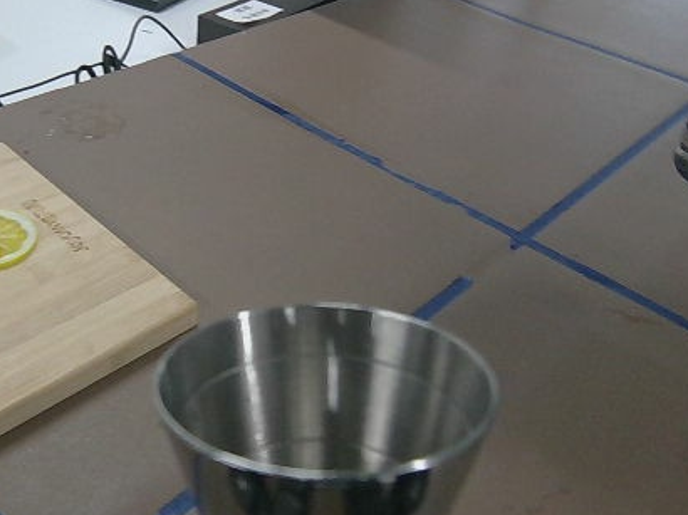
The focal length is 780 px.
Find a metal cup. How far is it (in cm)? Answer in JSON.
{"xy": [326, 423], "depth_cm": 13.9}
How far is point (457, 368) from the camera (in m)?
0.126
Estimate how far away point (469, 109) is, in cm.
73.9
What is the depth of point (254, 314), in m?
0.136
